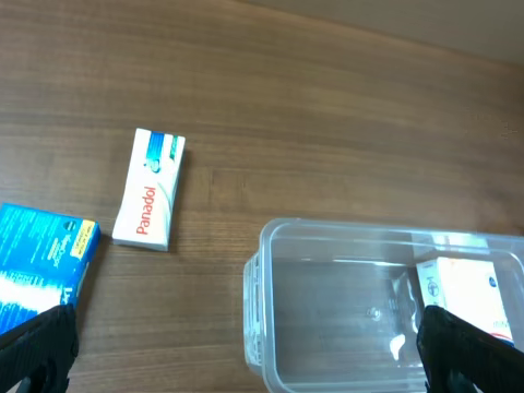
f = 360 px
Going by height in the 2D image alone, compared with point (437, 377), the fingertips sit higher.
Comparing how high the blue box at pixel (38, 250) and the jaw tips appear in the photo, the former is higher.
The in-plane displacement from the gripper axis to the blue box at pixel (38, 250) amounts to 17.3 centimeters left and 9.4 centimeters down.
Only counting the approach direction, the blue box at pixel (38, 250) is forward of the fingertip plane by 16.9 centimeters.
